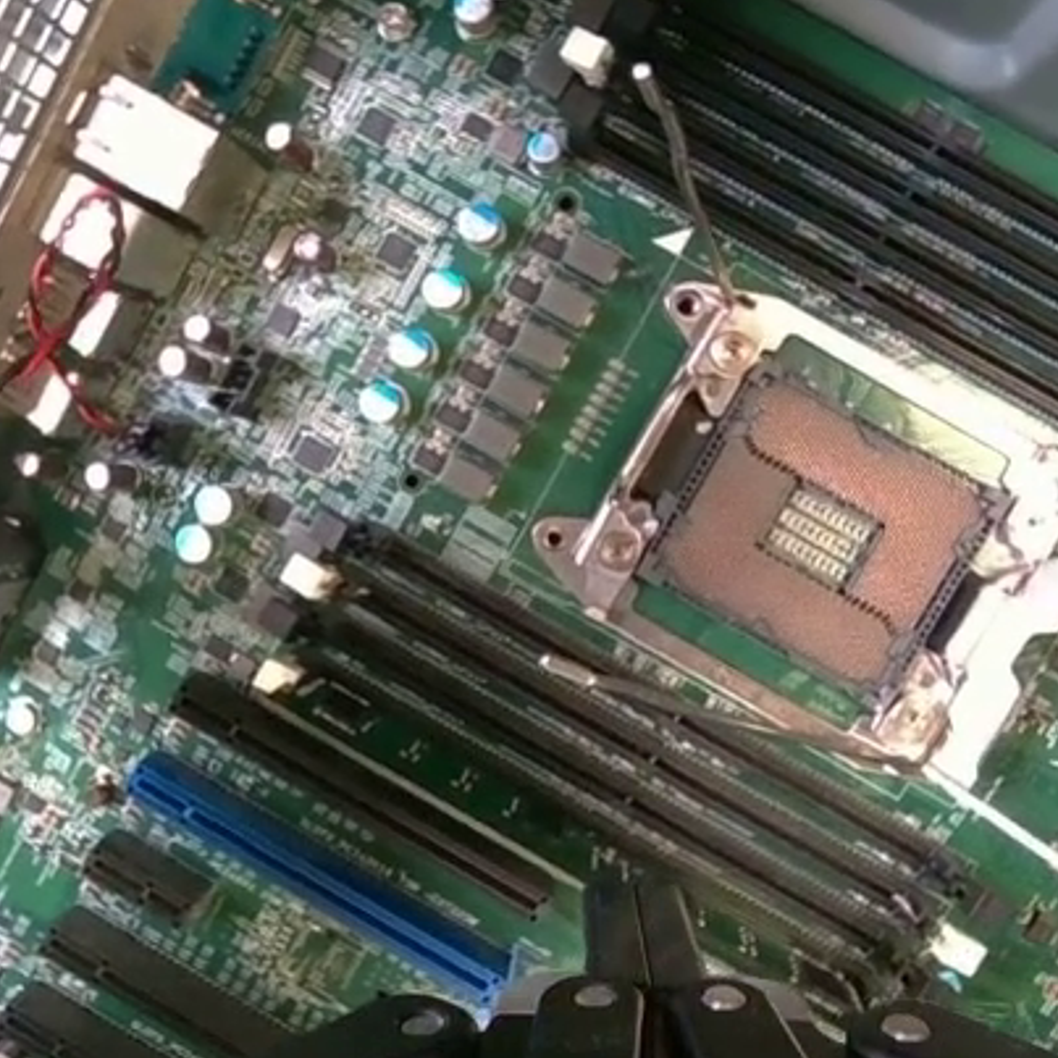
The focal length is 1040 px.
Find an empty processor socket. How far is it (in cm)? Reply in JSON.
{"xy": [836, 536], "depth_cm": 21.6}
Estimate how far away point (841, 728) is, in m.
0.217
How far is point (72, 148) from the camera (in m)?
0.191
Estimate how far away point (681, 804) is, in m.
0.221
